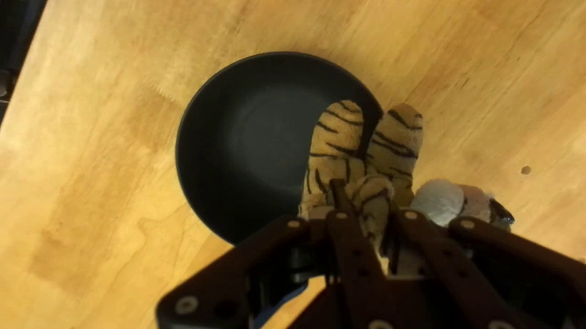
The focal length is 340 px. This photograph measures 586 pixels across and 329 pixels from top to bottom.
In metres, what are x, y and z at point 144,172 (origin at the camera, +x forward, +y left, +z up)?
(0.341, 0.152, -0.007)

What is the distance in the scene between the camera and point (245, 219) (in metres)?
0.312

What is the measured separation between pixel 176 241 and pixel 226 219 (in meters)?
0.104

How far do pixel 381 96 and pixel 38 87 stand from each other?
317 millimetres

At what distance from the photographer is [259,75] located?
0.884ft

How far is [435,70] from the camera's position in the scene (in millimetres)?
301

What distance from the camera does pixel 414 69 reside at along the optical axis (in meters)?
0.301

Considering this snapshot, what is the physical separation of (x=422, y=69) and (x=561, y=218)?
0.727 feet

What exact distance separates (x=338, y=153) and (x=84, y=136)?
0.276 meters

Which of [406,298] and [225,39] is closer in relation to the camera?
[406,298]

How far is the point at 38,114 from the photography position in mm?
321

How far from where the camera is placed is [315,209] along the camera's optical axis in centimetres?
14.3

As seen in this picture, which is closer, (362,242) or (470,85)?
(362,242)

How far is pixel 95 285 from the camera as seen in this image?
15.43 inches

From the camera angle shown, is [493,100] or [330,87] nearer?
[330,87]

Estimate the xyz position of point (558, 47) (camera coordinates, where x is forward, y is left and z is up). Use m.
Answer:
(0.293, -0.230, 0.103)

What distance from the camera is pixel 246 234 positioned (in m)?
0.303

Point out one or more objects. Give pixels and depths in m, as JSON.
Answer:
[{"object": "bowl", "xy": [269, 128], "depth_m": 0.314}]
